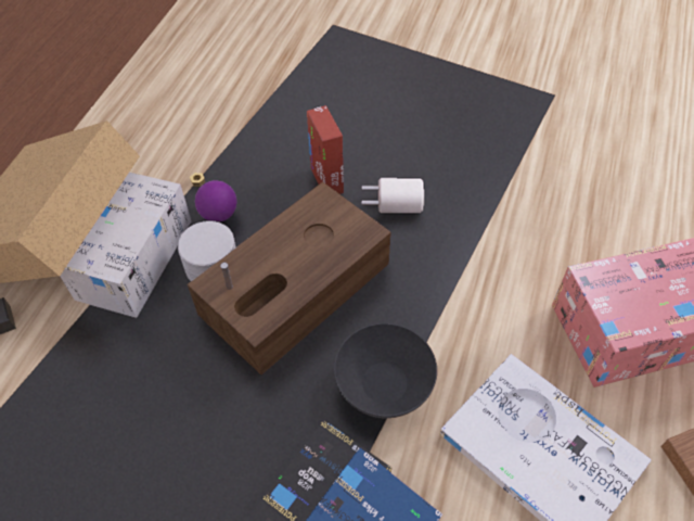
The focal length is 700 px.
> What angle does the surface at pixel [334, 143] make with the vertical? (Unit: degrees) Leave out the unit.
1
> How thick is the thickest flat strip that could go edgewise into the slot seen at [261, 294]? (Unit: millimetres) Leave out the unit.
21
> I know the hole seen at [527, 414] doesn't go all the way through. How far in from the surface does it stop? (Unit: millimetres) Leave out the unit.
7
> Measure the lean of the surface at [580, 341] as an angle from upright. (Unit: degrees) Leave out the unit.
0
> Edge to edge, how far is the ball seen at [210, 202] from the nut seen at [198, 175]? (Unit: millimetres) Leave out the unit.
25
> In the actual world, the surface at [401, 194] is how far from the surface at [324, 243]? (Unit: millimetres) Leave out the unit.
104
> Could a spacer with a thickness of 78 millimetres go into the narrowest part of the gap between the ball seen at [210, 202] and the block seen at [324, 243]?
no
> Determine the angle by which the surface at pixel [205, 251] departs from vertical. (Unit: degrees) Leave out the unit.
90
